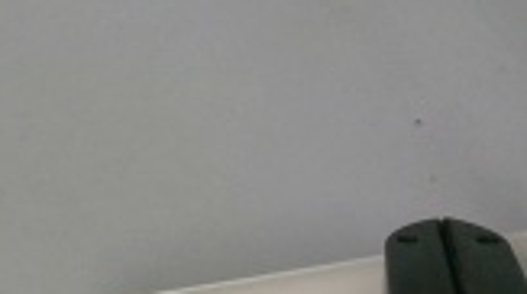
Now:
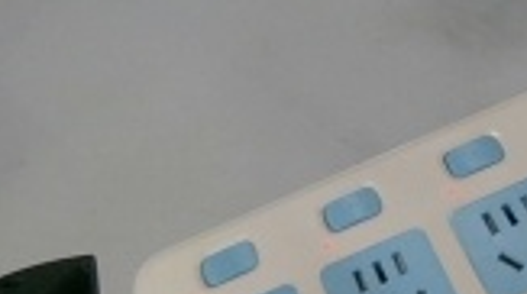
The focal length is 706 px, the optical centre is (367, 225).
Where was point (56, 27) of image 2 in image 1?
out of view
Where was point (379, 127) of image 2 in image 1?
[487, 115]
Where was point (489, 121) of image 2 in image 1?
out of view
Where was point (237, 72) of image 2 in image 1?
out of view
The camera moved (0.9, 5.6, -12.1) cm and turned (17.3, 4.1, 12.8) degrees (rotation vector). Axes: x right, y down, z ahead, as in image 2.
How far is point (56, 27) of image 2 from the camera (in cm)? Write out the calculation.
In image 1: out of view, so can't triangulate
Estimated depth ≈ 35.0 cm
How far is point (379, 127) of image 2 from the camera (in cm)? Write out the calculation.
In image 1: (487, 115)
Lens distortion: small
With the camera's turn undone = (487, 115) rotated by (-17.3, -4.1, -12.8) degrees = (432, 310)
Shift in y = 310 - 127 = 183 px
Pixels from centre = 310 - 225 = 85 px
Depth = (focal length * move down - pixels from centre * move ahead) / shift = (706 * 5.6 - 85 * (-12.1)) / 183 = (3953.6 - (-1028.5)) / 183 = 4982.1 / 183 = 27.2 cm
